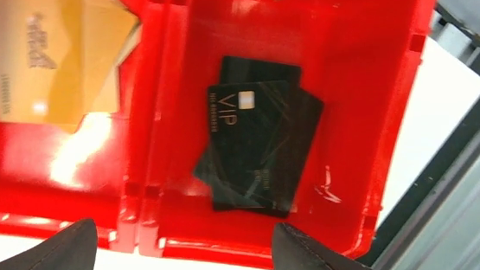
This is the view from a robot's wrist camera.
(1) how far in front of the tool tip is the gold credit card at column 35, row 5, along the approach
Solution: About 146 mm, forward only.
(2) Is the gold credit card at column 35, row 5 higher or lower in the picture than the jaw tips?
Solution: The gold credit card at column 35, row 5 is higher in the picture.
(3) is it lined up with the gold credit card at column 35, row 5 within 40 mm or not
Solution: No.
